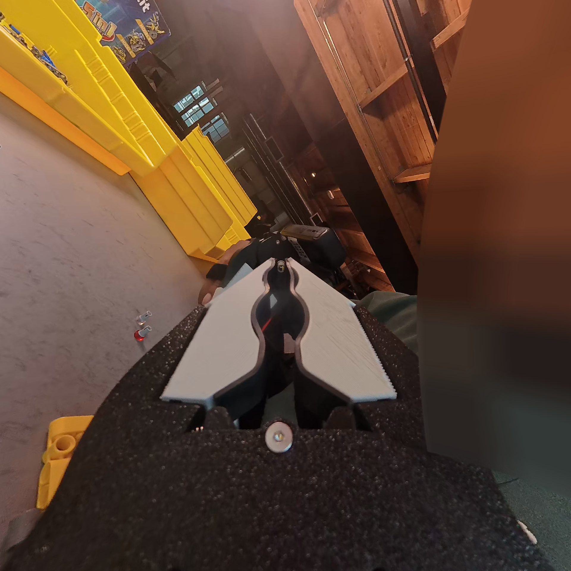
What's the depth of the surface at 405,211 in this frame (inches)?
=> 165.3 inches
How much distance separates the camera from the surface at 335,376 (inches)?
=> 2.7 inches
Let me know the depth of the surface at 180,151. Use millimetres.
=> 407 millimetres
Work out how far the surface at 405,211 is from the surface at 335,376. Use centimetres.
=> 481.4 centimetres
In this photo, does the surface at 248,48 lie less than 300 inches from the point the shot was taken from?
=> Yep
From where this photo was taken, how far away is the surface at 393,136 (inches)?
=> 147.5 inches
